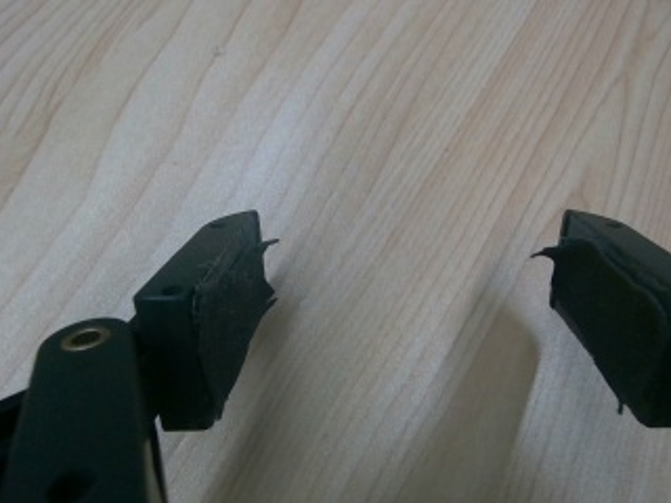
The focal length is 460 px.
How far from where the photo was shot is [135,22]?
143mm

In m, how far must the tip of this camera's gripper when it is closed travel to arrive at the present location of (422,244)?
0.01

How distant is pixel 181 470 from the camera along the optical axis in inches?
3.64

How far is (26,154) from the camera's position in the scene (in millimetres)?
122

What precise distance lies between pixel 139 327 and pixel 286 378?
0.04 m

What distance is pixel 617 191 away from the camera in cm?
12.3

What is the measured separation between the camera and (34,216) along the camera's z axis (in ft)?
0.38

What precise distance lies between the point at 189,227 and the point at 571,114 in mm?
116

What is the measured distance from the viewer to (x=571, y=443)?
9.6cm

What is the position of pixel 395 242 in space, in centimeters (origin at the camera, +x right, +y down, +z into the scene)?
(1.5, -0.2, 11.4)

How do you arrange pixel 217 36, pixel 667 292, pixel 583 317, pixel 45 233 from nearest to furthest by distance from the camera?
pixel 667 292 → pixel 583 317 → pixel 45 233 → pixel 217 36

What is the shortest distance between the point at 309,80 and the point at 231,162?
0.117 ft

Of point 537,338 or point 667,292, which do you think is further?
point 537,338

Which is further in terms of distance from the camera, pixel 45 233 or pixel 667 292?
pixel 45 233

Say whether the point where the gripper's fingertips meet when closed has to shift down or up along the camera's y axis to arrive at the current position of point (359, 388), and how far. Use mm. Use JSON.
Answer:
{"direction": "down", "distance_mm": 35}

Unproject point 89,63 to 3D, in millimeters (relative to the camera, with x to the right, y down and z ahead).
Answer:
(-69, -53, 135)

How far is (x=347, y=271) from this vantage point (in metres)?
0.11

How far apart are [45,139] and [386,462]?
0.12 meters

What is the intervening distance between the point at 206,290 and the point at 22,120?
9.2cm

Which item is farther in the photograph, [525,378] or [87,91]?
[87,91]

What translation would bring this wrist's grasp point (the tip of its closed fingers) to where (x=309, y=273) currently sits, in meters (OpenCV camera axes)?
(-0.021, 0.010, 0.003)

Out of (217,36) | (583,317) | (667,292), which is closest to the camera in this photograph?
(667,292)

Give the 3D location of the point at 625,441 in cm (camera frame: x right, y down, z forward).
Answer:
(6.5, 4.3, 9.6)

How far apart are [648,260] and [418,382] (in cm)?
5.2

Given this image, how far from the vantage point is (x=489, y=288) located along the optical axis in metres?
0.11

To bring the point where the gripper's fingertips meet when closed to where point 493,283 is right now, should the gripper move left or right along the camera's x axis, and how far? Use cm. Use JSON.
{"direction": "right", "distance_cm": 2.4}

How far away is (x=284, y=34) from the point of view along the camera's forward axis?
0.468 feet
